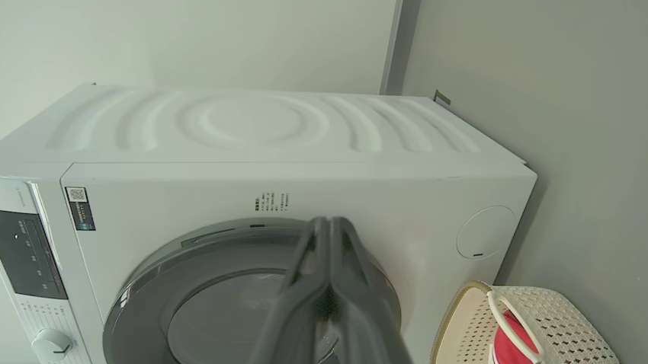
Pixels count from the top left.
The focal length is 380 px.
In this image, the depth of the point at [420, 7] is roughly 113.8 centimetres.
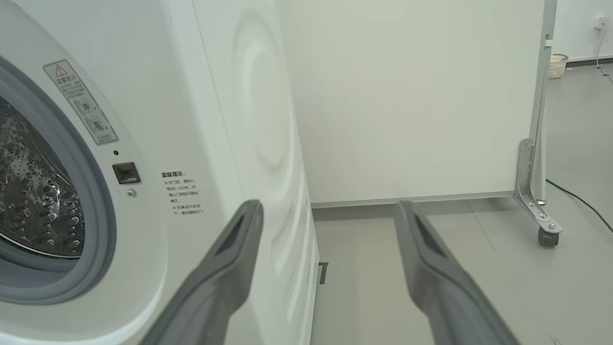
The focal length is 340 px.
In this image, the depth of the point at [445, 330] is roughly 7.0 centimetres.
